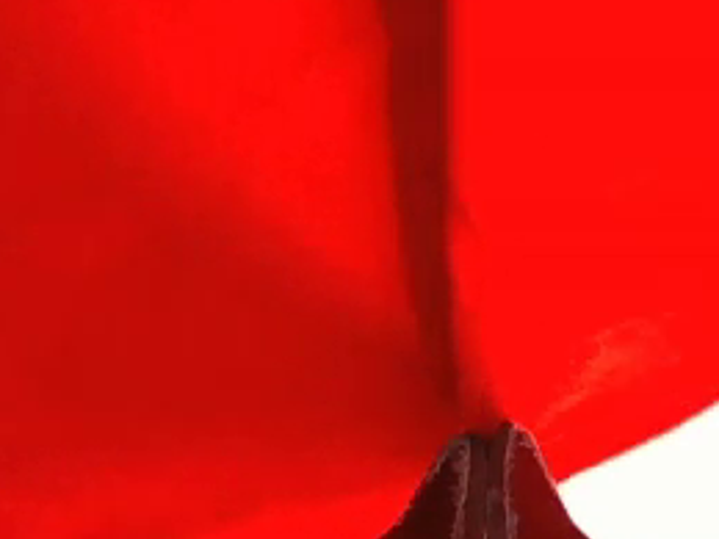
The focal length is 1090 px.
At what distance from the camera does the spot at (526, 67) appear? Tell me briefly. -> I'd estimate 13.3 centimetres.
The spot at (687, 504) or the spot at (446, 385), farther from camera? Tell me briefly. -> The spot at (687, 504), by depth.
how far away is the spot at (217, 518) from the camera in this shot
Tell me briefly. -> Maybe 14.0 centimetres.
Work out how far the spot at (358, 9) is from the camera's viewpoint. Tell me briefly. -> The depth is 12.3 centimetres.
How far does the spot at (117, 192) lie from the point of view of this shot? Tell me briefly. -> That's 11.9 centimetres.
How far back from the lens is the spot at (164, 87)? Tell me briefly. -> The camera is 11.6 centimetres from the spot at (164, 87).
